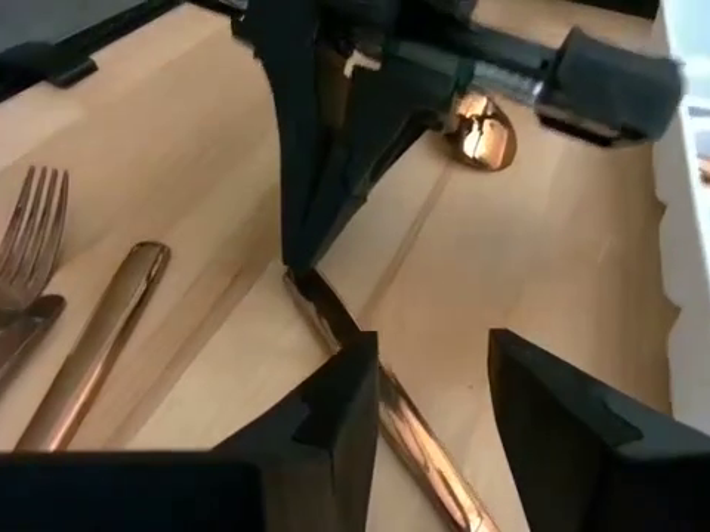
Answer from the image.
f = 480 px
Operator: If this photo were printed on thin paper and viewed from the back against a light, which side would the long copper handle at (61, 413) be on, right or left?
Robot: Right
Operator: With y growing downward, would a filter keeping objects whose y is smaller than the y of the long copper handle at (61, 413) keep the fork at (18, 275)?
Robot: Yes
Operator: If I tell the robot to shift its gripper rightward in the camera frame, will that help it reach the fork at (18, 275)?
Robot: No
